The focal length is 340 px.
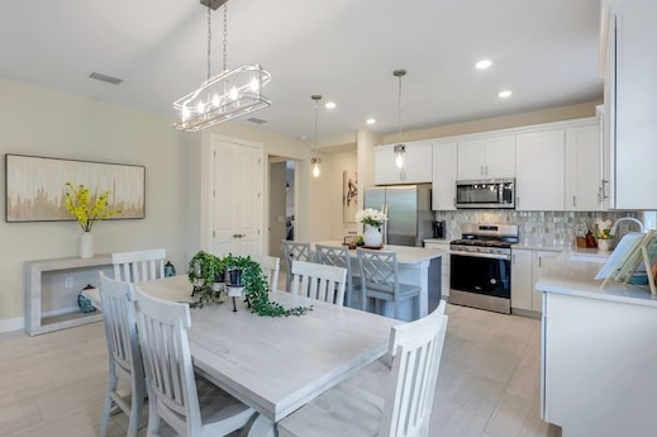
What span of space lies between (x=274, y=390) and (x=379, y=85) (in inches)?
131

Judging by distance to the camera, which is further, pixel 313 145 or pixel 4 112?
pixel 313 145

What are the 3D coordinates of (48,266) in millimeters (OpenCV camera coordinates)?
(-2967, 507, 3355)

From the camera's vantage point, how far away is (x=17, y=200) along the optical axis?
10.9 ft

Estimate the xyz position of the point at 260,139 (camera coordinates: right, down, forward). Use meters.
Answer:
(-1.16, -1.32, 5.57)

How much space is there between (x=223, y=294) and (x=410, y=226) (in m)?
3.43

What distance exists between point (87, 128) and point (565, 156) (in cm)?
583

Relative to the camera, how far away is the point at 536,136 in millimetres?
4547

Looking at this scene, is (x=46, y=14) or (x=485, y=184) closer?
(x=46, y=14)

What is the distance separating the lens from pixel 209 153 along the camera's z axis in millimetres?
4801

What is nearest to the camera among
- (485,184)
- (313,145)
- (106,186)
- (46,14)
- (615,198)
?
(615,198)

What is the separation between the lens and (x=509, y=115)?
499 cm

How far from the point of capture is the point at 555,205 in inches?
176

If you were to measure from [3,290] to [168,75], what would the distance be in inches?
112

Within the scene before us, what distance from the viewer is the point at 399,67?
3210mm

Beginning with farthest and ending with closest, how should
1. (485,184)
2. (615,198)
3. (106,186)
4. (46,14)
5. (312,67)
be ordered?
(485,184) > (106,186) > (312,67) > (46,14) > (615,198)

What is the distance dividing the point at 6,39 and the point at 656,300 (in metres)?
4.56

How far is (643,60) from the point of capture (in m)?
1.71

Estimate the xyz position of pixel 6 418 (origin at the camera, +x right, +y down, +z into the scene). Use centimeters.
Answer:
(-203, 126, 200)

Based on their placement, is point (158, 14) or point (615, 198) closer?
point (615, 198)

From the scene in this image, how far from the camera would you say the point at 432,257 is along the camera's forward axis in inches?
134

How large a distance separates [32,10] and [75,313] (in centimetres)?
322

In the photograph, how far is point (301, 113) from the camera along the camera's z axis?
15.3 ft
